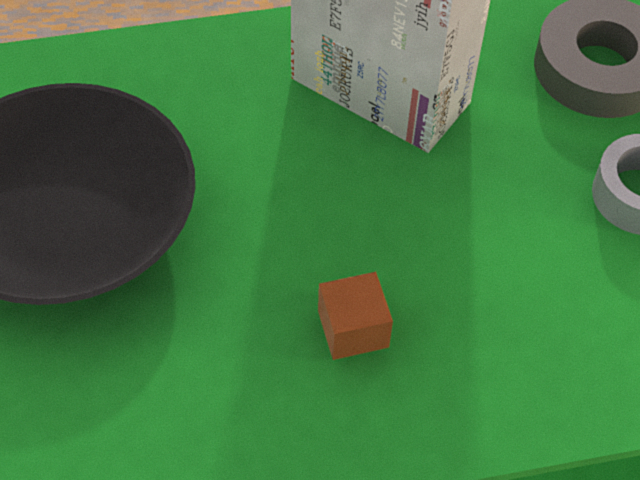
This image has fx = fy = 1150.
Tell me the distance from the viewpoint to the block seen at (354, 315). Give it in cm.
49.4
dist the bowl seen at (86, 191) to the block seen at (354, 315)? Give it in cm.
15.2
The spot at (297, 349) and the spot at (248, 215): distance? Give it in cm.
7.7
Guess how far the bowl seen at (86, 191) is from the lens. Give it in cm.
55.6
